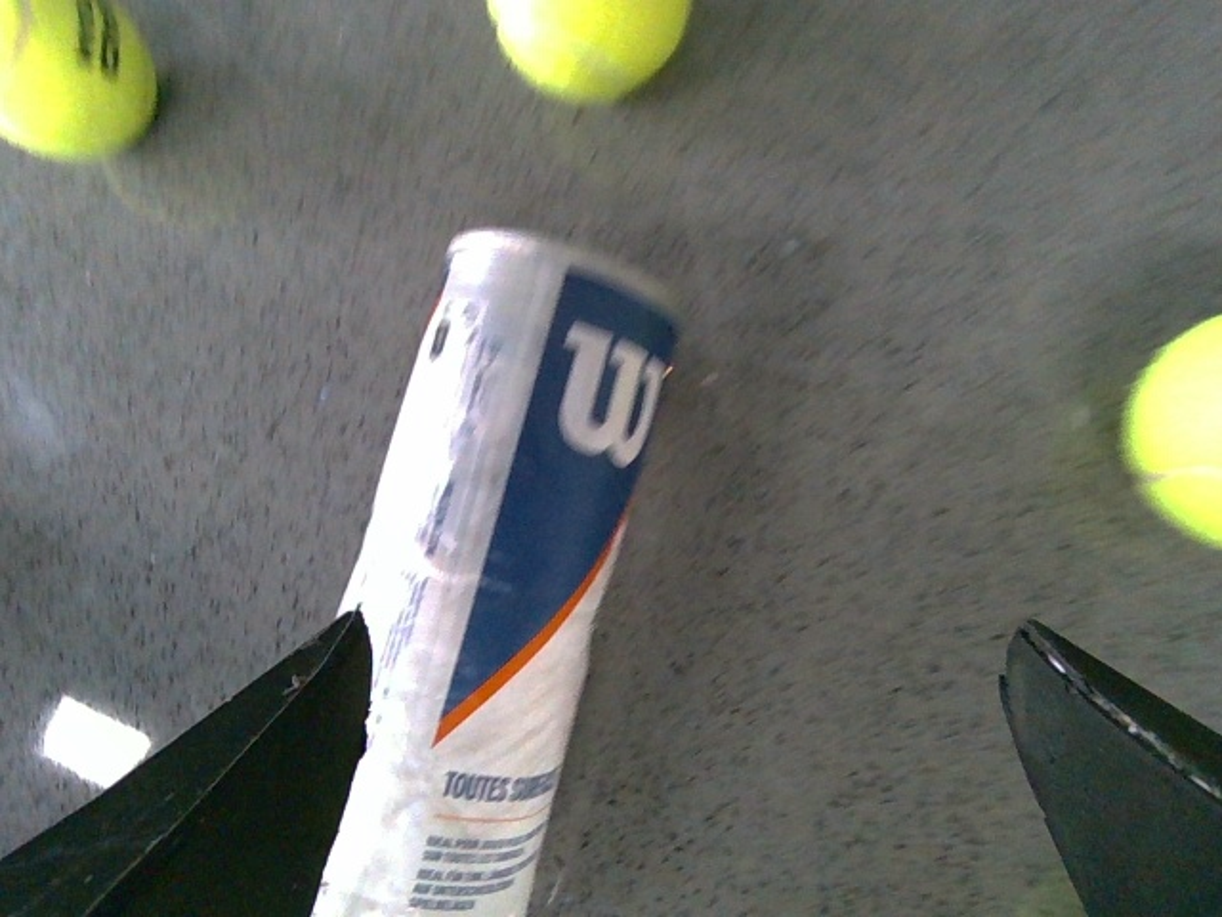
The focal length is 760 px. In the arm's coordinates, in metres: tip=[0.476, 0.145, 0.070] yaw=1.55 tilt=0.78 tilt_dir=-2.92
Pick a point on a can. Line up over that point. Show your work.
Can: pixel (493, 533)
Going straight down, the gripper lands at: (740, 641)
Offset right in the image ≈ -0.058 m
Offset up in the image ≈ 0.026 m
Image right, in the arm's axes = (cos(yaw), sin(yaw)) = (cos(1.55), sin(1.55)) = (0.021, 1.000)
Image up, in the arm's axes = (-sin(yaw), cos(yaw)) = (-1.000, 0.021)
Move = offset right × image right + offset up × image up = -0.058 × (0.021, 1.000) + 0.026 × (-1.000, 0.021) = (-0.027, -0.057) m
Goal = tip + move = (0.476, 0.145) + (-0.027, -0.057) = (0.449, 0.088) m
Distance to move = √((-0.027)² + (-0.057)²) = 0.063 m
Already lined up (within 0.02 m)? 0.063 ≥ 0.02, so no
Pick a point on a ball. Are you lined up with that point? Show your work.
Ball: pixel (587, 52)
Going straight down, the gripper lands at: (740, 641)
Offset right in the image ≈ -0.041 m
Offset up in the image ≈ 0.185 m
Image right, in the arm's axes = (cos(yaw), sin(yaw)) = (cos(1.55), sin(1.55)) = (0.021, 1.000)
Image up, in the arm's axes = (-sin(yaw), cos(yaw)) = (-1.000, 0.021)
Move = offset right × image right + offset up × image up = -0.041 × (0.021, 1.000) + 0.185 × (-1.000, 0.021) = (-0.186, -0.037) m
Goal = tip + move = (0.476, 0.145) + (-0.186, -0.037) = (0.290, 0.108) m
Distance to move = √((-0.186)² + (-0.037)²) = 0.190 m
Lined up (within 0.02 m)? 0.190 ≥ 0.02, so no
